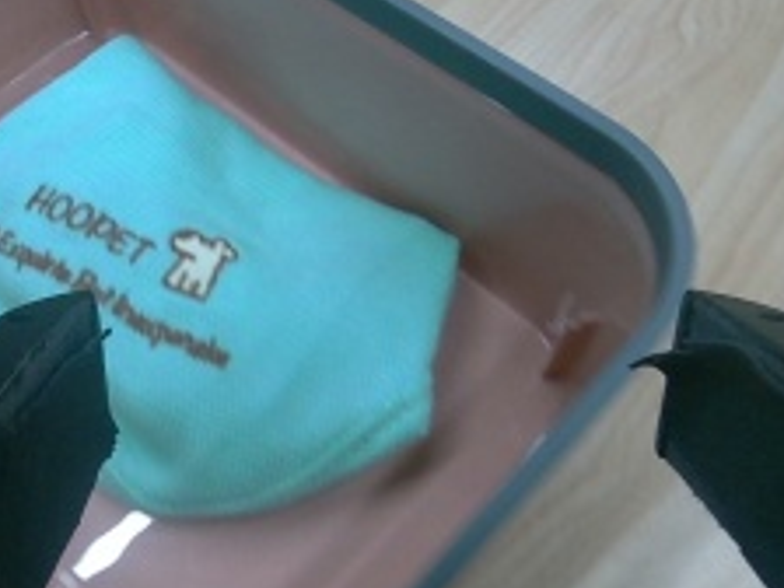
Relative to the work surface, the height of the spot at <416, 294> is 2.0 cm.
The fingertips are 12.2 cm off the work surface.
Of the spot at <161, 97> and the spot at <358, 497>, the spot at <161, 97> is higher.
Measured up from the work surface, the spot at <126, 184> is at 2.6 cm.
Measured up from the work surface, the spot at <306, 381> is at 2.0 cm.
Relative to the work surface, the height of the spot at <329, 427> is 1.9 cm.
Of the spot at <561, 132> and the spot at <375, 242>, the spot at <375, 242> is lower.
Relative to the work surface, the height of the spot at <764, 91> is 0.0 cm.
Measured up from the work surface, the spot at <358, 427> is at 2.1 cm.
